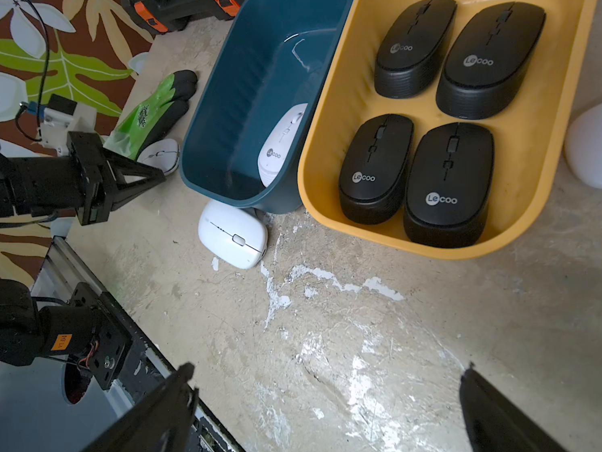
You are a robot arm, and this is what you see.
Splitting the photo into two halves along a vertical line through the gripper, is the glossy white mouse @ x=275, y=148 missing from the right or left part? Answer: Right.
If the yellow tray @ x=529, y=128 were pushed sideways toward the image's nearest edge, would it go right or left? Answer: Right.
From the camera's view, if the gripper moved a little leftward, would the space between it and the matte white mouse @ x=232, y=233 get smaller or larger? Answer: Smaller.
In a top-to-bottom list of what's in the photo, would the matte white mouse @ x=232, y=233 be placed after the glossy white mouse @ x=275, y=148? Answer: Yes.
